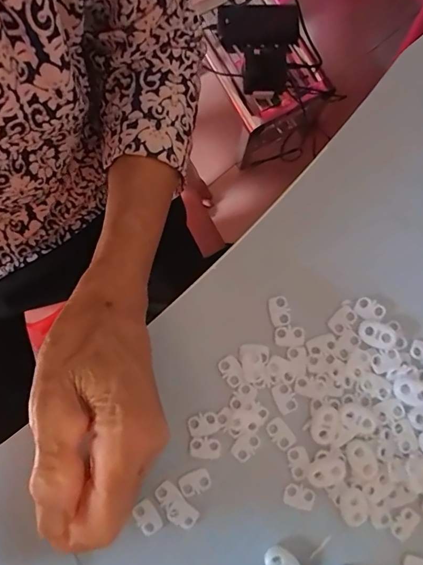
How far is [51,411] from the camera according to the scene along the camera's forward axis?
19.2 cm

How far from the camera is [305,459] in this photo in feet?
0.836

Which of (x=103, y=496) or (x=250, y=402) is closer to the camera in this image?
(x=103, y=496)

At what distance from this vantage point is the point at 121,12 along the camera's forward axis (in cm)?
24.6

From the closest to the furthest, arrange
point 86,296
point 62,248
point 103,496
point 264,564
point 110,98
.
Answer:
point 103,496 < point 86,296 < point 264,564 < point 110,98 < point 62,248

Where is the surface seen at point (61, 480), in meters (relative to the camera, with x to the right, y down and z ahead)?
(-0.064, 0.084, 0.185)

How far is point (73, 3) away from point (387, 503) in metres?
0.340

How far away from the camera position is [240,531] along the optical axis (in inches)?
9.89

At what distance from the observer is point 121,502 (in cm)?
19.1

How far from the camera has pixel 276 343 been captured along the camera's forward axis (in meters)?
0.259

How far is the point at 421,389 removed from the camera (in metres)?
0.250

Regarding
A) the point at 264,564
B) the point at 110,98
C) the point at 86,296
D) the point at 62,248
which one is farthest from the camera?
the point at 62,248

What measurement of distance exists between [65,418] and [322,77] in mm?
854

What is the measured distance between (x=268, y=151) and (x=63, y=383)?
37.56 inches

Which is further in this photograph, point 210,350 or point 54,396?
point 210,350

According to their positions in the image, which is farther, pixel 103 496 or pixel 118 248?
pixel 118 248

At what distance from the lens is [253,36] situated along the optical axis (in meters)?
0.841

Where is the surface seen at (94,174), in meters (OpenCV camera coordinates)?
(-0.105, -0.098, 0.376)

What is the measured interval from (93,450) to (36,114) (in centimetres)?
19.2

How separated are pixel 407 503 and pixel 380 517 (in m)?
0.018

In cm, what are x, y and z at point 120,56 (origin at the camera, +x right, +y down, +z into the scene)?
(-6.1, -15.3, 27.6)

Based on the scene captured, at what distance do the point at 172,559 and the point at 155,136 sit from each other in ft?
0.843

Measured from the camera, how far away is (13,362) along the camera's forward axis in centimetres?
49.3
